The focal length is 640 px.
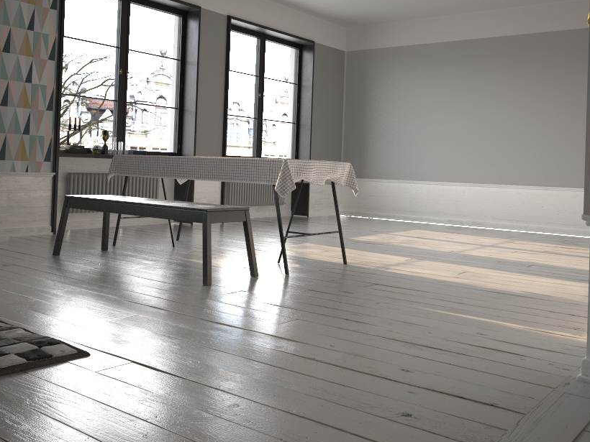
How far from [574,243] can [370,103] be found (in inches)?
156

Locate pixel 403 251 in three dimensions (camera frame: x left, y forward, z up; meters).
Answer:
(-0.99, 5.85, -0.27)

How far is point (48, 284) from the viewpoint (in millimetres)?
3763

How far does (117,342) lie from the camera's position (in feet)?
8.61

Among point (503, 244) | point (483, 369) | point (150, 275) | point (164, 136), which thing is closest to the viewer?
point (483, 369)

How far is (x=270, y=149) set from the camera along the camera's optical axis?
184 ft

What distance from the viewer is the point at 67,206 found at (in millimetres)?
4843

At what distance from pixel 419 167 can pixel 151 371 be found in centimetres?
749

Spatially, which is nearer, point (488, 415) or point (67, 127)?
point (488, 415)

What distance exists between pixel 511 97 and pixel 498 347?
6413 mm

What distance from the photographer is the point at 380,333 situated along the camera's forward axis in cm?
290

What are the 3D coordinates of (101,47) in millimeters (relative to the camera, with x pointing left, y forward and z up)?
(12879, 41712, 11547)

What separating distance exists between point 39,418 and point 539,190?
753 centimetres

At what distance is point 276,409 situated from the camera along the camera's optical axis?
198 centimetres

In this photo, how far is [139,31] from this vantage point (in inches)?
1732

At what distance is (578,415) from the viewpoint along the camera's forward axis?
199 centimetres

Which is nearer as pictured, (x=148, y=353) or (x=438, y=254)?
(x=148, y=353)

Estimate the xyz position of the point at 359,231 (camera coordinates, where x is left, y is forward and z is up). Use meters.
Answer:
(-0.77, 7.64, -0.12)

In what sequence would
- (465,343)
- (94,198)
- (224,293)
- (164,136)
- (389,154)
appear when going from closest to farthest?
(465,343)
(224,293)
(94,198)
(389,154)
(164,136)

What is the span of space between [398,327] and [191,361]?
1068mm

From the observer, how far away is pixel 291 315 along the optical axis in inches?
126

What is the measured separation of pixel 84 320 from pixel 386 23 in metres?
7.75
